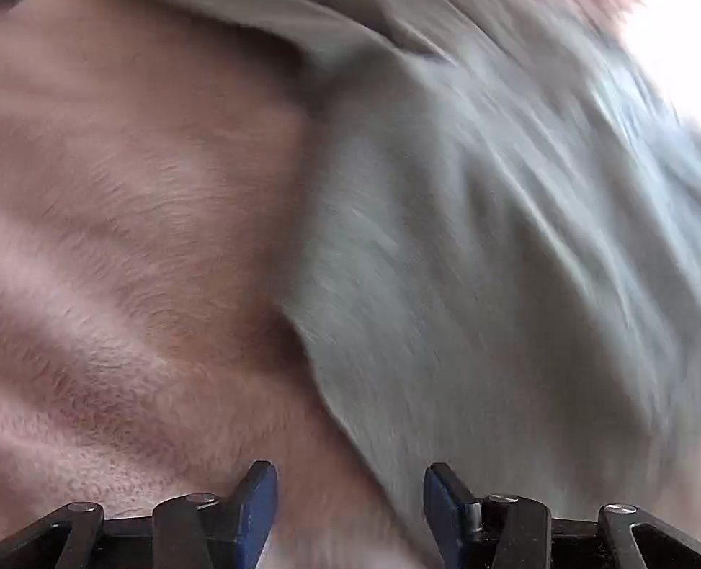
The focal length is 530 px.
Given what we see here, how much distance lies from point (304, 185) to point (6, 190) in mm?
121

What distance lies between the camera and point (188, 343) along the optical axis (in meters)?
0.170

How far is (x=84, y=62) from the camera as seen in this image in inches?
8.65

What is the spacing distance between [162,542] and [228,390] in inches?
3.66

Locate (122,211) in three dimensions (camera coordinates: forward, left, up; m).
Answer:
(0.186, 0.084, 0.029)

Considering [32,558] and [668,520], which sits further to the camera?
[668,520]

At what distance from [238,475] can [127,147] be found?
0.138 m

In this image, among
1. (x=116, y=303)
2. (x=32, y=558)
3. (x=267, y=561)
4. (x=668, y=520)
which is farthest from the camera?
(x=668, y=520)

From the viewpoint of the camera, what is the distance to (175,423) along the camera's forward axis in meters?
0.153

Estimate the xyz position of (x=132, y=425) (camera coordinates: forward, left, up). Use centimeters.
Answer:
(14.8, 6.6, -4.1)

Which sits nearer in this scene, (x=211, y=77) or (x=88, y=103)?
(x=88, y=103)

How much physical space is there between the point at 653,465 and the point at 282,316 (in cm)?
17.8

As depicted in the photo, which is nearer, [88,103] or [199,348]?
[199,348]

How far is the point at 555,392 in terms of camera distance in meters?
0.206

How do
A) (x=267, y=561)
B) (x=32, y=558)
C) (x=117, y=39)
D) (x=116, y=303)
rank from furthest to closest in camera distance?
(x=117, y=39)
(x=116, y=303)
(x=267, y=561)
(x=32, y=558)

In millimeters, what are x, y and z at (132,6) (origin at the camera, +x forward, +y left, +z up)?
(254, 119, 158)

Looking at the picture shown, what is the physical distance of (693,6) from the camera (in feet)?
4.334

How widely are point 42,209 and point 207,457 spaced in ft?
0.358

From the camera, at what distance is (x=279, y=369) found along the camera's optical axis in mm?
175

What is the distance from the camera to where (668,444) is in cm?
22.3

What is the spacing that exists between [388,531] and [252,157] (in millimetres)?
159

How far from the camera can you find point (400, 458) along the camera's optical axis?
0.556 ft

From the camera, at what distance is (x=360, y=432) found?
0.168m
